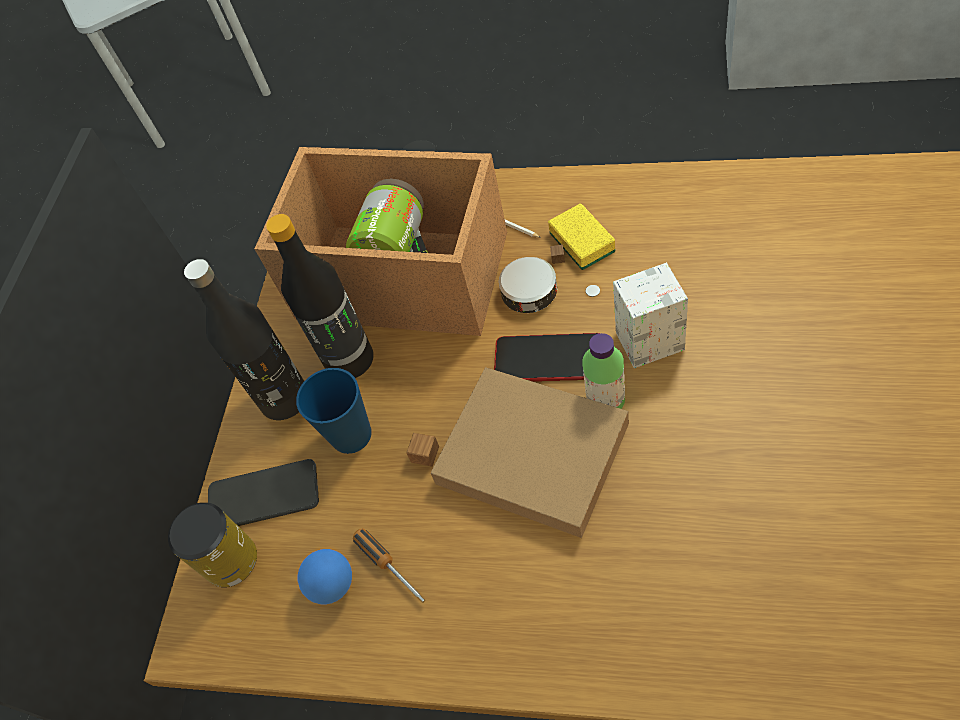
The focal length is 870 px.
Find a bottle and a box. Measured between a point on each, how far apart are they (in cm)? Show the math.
Bottle: pixel (604, 372), depth ~ 109.8 cm
Box: pixel (532, 450), depth ~ 113.0 cm
Offset in the image plane ~ 13.5 cm
Depth offset = 113.0 - 109.8 = 3.2 cm
Straight-line distance = sqrt(offset in the image plane**2 + depth offset**2) = sqrt(13.5**2 + 3.2**2) = 13.9 cm
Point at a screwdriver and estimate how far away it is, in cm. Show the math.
Location: (380, 556)
Edges: (355, 532), (424, 600)
Apparent size = sqrt((424 - 355)**2 + (600 - 532)**2) = 97 px
Actual size ~ 12.7 cm
Distance from the camera = focal length * actual size / apparent size = 870 * 12.7 / 97 = 113.9 cm
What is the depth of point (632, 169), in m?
1.42
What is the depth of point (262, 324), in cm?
112.5
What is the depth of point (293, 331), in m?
1.35
